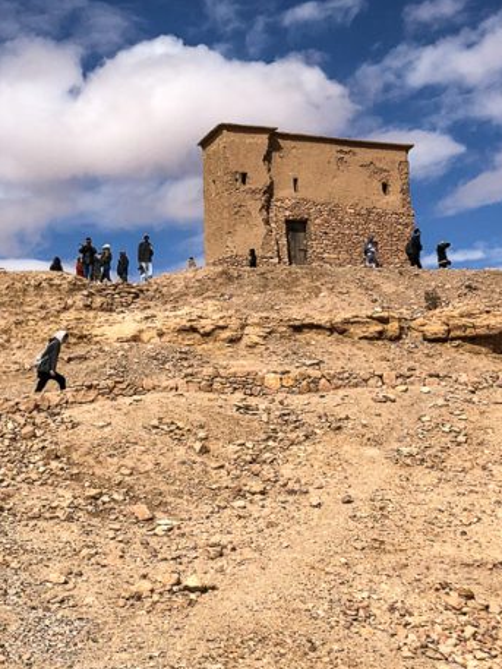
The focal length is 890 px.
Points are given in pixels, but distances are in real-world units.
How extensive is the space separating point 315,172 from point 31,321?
1422 centimetres

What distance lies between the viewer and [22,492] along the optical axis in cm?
1350

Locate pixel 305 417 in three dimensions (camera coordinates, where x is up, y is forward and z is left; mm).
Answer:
(-1546, 16408, -975)

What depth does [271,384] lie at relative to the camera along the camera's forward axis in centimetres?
1841

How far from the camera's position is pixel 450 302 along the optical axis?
2382 centimetres

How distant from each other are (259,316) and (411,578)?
37.1 feet

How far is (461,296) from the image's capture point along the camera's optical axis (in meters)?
24.4

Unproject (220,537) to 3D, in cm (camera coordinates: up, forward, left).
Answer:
(-289, 1250, 44)

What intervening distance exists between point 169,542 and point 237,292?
1248 cm

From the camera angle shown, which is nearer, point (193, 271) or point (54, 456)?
point (54, 456)

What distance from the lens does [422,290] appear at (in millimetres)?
24523

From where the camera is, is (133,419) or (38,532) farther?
(133,419)

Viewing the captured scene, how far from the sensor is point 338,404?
1707 cm

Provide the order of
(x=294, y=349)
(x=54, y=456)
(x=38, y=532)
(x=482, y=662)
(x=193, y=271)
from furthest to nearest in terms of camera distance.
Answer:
(x=193, y=271) > (x=294, y=349) > (x=54, y=456) > (x=38, y=532) > (x=482, y=662)

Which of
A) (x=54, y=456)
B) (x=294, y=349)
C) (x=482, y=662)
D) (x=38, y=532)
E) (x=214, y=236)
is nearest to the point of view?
(x=482, y=662)

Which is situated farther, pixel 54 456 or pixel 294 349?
pixel 294 349

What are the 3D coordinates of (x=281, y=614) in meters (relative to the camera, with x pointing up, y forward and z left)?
(-3.29, 10.34, -0.36)

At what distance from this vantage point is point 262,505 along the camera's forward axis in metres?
13.5

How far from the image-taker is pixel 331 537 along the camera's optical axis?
40.3 feet

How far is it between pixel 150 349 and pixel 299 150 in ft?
50.3

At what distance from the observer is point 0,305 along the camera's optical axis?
23909 millimetres

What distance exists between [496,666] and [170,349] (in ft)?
38.7

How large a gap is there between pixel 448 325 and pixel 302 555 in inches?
456
